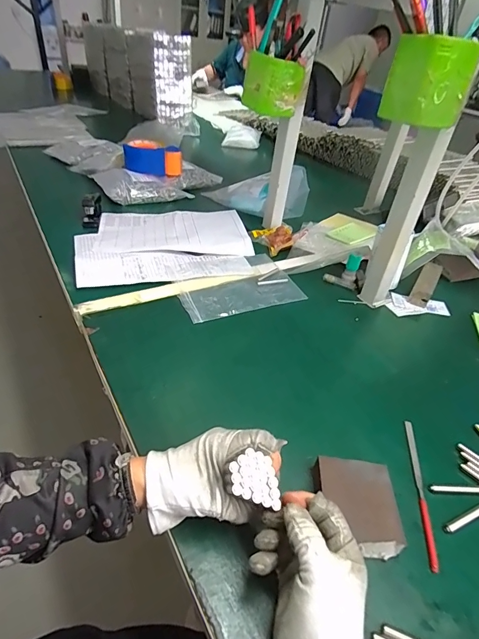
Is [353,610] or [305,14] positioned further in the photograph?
[305,14]

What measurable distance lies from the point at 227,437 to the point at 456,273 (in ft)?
2.052

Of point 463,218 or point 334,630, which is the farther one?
point 463,218

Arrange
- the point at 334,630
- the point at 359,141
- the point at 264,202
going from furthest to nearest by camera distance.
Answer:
the point at 359,141 > the point at 264,202 > the point at 334,630

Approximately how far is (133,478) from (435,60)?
49.9 cm

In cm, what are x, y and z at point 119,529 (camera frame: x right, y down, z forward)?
(-9.6, 16.7, 30.3)

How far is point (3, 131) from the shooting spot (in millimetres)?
1260

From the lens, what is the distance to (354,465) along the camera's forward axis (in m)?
0.375

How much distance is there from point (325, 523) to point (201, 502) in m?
0.097

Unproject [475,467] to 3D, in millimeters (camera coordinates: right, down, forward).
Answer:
(254, 159, 409)

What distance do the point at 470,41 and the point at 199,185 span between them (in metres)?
0.739

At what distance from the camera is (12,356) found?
1.953m

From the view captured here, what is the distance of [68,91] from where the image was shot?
2.097 m

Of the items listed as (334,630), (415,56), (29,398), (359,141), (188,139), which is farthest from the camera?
(29,398)

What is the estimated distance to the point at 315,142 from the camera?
140.1 centimetres

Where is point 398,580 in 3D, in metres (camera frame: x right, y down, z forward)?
(0.134, 0.220, 0.320)

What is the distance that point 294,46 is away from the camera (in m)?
0.601

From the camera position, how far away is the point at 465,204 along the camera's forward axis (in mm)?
995

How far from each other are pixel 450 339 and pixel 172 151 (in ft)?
2.426

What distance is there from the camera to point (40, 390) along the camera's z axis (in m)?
1.972

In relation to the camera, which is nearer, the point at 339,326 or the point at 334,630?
the point at 334,630

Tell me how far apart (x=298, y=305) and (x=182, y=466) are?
36.9cm

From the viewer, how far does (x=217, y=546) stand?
0.327 meters
